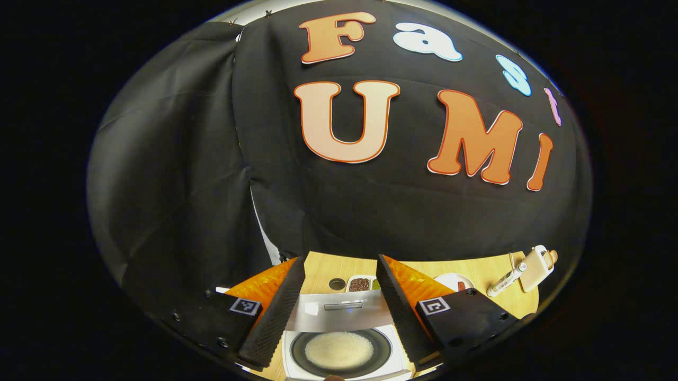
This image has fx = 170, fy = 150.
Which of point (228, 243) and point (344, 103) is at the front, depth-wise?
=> Pretty sure it's point (344, 103).
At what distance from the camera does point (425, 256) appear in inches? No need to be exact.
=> It's roughly 26 in from the lens.
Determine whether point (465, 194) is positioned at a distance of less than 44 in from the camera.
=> yes
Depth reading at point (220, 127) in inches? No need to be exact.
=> 19 in, roughly.
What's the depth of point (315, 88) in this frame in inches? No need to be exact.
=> That's 18 in.
